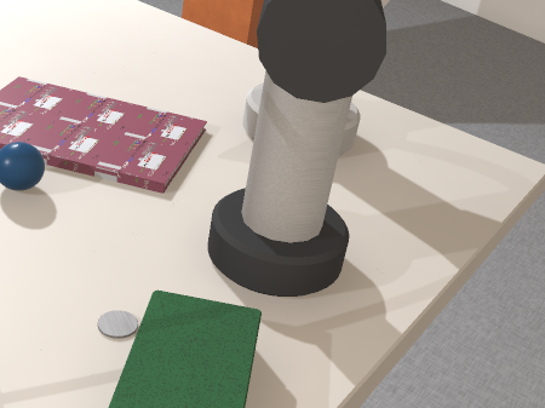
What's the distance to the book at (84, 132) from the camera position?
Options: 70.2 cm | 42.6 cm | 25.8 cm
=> 70.2 cm
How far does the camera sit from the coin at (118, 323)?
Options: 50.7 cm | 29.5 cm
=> 50.7 cm
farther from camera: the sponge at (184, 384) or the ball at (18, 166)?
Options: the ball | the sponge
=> the ball
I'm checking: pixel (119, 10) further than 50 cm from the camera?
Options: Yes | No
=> Yes
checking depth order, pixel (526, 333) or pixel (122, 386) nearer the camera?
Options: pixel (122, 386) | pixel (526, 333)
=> pixel (122, 386)
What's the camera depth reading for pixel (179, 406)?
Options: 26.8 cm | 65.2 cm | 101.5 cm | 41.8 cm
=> 41.8 cm
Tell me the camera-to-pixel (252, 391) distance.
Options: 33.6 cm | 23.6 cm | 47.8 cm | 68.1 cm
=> 47.8 cm
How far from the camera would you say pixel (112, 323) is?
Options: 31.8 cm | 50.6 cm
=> 50.6 cm
